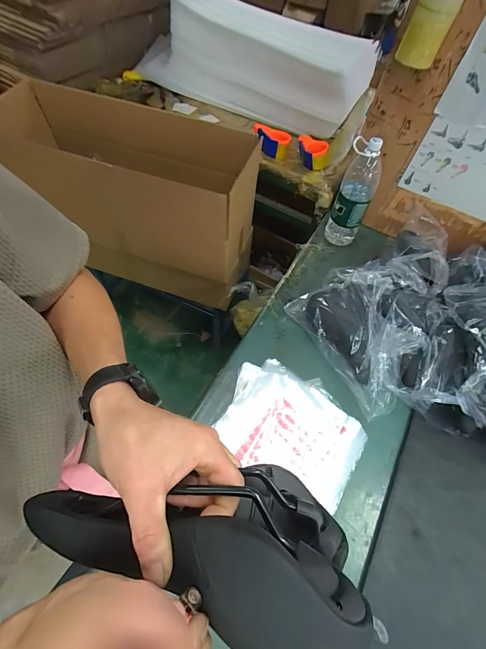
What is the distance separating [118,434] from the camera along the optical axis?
22.7 centimetres

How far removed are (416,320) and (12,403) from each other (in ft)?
2.849

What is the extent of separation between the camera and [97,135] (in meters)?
1.081

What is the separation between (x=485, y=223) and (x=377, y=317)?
44.2 cm

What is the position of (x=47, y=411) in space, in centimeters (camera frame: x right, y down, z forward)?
(-21.2, 9.4, 33.7)

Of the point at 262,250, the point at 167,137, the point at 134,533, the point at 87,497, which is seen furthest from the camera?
the point at 262,250

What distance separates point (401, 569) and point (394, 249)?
788 mm

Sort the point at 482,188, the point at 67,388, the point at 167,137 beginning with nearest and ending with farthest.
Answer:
the point at 67,388, the point at 482,188, the point at 167,137

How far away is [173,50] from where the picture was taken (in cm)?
120.2

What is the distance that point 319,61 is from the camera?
101.4cm

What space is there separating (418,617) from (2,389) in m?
0.768

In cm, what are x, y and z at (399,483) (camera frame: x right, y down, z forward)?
(34.2, 34.7, 68.0)

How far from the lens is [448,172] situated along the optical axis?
0.863 metres

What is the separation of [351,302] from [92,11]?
1.296 metres

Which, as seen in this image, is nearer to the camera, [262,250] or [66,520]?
[66,520]

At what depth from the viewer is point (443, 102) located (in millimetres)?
762

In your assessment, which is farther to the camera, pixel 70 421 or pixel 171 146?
pixel 171 146

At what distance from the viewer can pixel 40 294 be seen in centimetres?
31.4

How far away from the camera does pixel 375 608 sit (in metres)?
0.558

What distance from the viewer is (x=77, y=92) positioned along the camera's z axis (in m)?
1.011

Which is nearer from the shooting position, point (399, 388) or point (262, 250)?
point (399, 388)

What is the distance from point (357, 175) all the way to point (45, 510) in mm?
1023

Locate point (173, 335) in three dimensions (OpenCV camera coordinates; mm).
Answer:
(-370, 57, 1663)
